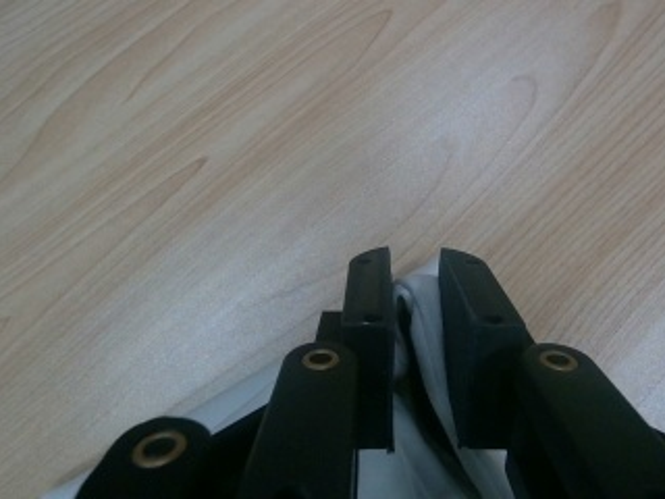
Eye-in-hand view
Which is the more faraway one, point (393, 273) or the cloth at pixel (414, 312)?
point (393, 273)
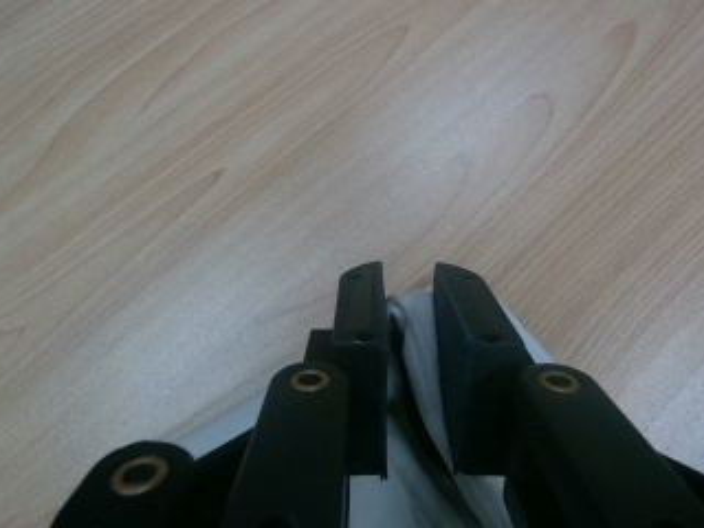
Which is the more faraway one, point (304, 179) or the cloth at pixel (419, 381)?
point (304, 179)
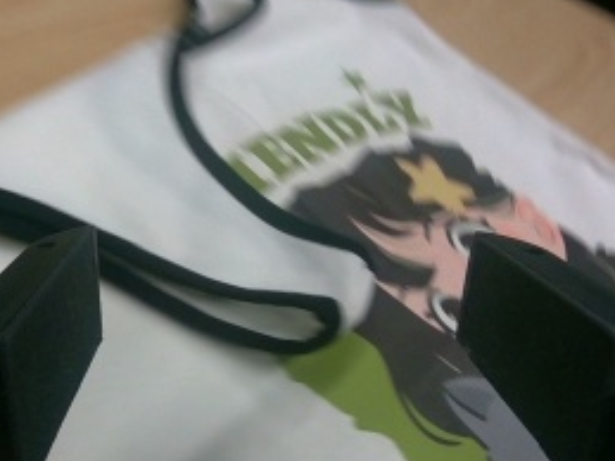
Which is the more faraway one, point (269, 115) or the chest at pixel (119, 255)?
point (269, 115)
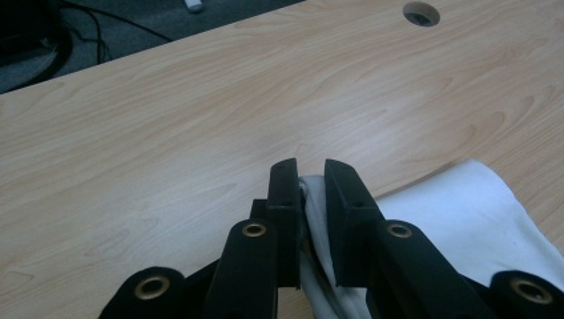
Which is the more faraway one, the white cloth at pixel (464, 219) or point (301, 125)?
point (301, 125)
